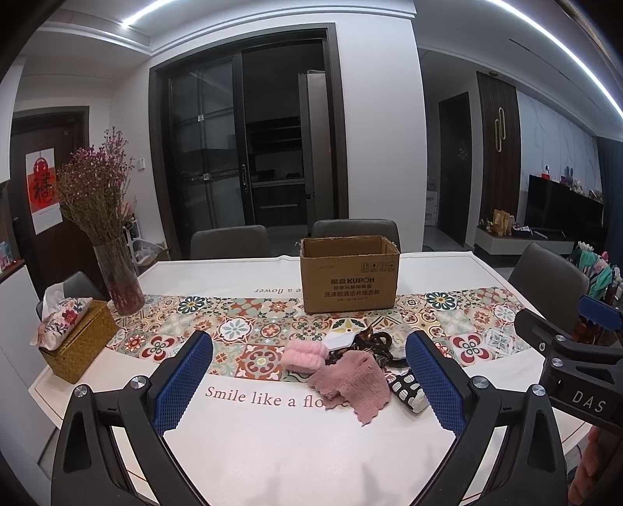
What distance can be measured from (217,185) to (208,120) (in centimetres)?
55.4

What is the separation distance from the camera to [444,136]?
9.447 feet

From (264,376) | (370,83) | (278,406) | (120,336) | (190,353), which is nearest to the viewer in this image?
(190,353)

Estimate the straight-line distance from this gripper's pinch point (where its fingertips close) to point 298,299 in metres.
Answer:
0.53

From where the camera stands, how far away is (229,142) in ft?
5.20

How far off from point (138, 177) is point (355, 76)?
6.264 feet

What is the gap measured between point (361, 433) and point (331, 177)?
5.551 ft

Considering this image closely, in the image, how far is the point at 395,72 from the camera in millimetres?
1180

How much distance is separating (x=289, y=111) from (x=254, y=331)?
3586mm

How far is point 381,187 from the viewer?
5.127 feet

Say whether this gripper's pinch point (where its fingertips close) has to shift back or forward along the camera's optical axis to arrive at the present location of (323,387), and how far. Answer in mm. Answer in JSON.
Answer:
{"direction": "forward", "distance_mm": 234}

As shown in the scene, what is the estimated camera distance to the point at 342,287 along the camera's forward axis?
0.55m

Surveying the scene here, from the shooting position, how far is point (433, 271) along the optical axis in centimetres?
74.6

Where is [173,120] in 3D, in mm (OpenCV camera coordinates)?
(-1126, -1205, 1497)

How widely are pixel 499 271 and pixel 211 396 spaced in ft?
9.32

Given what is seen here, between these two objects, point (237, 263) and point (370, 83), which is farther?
point (370, 83)

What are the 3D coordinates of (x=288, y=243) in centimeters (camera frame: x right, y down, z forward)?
(-27.4, -28.8, 321.5)

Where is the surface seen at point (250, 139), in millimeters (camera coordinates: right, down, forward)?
(-937, -2006, 3383)

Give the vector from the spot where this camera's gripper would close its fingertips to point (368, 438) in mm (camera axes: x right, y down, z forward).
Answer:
(91, 228, 155)

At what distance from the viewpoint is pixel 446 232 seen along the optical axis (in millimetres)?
3230

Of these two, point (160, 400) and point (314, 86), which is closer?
point (160, 400)

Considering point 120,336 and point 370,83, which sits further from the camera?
point 370,83

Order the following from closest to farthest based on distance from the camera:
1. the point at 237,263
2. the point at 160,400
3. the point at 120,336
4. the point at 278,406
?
the point at 160,400 → the point at 278,406 → the point at 120,336 → the point at 237,263

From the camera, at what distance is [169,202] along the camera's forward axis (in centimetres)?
178.7

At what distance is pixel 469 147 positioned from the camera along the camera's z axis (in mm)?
2288

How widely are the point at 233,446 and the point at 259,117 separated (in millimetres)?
3926

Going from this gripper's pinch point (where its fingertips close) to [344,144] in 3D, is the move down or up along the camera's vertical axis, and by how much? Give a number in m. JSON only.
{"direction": "up", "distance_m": 0.844}
